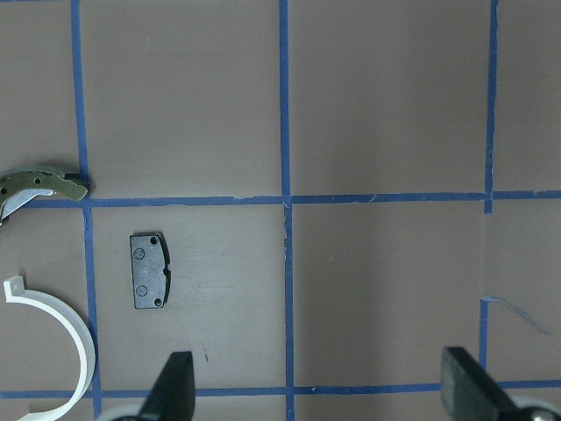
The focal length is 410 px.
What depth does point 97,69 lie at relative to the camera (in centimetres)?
47.2

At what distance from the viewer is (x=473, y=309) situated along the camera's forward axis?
50.1cm

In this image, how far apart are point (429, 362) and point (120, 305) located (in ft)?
1.277

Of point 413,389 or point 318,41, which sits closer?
point 318,41

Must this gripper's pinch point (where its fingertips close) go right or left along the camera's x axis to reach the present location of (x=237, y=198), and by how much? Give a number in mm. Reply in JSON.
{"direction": "left", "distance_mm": 67}

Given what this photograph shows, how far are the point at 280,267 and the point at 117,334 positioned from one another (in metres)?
0.217

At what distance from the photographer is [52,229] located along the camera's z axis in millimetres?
489

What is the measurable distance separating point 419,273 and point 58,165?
45.3 cm

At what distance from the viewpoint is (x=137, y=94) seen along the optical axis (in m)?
0.475

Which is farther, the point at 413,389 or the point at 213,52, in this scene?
the point at 413,389

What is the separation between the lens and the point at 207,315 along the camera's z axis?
0.500 meters

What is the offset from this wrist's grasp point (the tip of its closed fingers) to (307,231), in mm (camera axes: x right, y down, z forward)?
(17, -33, 331)

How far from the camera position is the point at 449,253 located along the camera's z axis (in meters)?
0.495

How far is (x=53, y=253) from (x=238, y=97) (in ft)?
0.960

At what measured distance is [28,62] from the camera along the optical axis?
0.471 metres

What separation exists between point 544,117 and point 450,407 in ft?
1.521

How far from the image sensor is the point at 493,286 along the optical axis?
49.9 cm

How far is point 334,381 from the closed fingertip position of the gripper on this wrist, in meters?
0.384

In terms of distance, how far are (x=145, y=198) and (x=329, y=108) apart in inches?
9.59

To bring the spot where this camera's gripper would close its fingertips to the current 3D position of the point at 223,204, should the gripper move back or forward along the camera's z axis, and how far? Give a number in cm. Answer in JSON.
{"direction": "forward", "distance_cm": 32.7}

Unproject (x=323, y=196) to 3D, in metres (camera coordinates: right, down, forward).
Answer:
(0.048, -0.018, 0.488)

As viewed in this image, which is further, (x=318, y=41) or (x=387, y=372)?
(x=387, y=372)

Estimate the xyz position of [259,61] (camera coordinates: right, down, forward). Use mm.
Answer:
(-28, -175, 473)

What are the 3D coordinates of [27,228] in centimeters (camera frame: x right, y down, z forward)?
(-30.7, 2.0, 48.9)

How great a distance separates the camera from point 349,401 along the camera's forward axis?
1.676ft
